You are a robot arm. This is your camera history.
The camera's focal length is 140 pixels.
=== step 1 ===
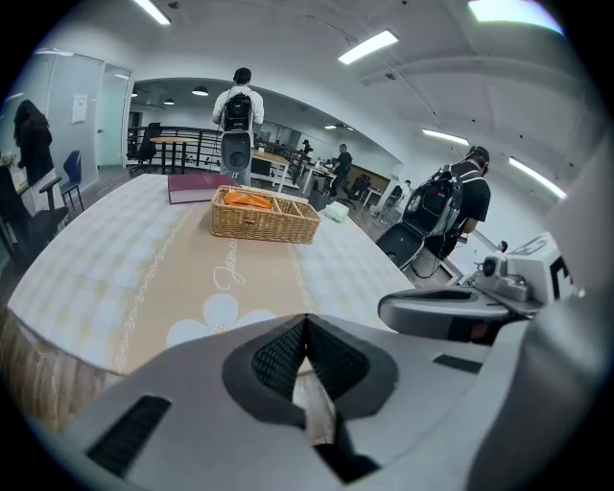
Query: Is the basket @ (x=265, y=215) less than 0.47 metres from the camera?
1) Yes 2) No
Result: 1
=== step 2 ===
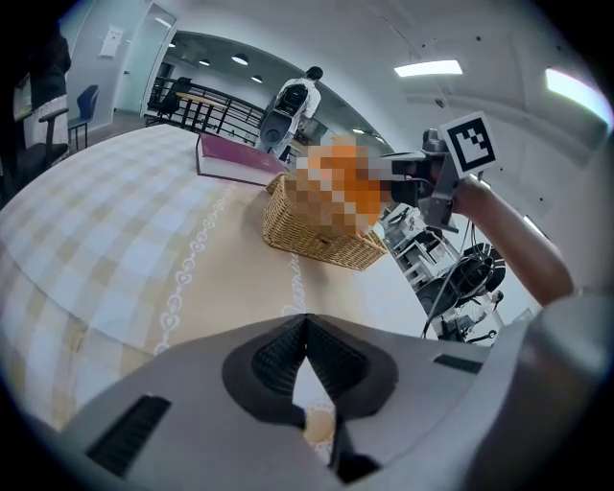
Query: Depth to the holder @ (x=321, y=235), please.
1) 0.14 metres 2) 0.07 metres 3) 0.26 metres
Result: 3
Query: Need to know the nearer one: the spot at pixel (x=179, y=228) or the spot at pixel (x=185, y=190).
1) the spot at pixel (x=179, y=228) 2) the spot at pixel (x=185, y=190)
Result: 1
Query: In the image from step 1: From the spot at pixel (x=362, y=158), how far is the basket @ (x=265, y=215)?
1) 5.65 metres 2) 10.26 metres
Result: 1
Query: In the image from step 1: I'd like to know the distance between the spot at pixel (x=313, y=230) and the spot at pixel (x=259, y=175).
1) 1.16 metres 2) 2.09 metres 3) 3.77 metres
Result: 3
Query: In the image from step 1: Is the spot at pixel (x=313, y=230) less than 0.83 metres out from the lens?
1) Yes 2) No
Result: 1
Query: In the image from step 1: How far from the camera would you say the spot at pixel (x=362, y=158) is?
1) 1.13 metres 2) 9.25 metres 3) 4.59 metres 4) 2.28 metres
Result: 3
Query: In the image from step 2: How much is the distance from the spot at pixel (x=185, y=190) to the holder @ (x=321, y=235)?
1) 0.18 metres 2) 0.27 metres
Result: 2
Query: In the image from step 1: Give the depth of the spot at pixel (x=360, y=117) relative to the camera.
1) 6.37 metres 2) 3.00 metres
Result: 2
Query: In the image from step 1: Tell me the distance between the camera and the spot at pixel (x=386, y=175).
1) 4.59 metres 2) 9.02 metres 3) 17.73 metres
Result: 1
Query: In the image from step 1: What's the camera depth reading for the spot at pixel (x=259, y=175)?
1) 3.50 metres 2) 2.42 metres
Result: 1
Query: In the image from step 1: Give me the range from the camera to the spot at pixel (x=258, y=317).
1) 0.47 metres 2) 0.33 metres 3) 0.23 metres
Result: 3
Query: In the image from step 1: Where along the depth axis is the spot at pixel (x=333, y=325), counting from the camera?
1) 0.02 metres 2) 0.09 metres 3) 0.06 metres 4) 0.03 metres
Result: 2
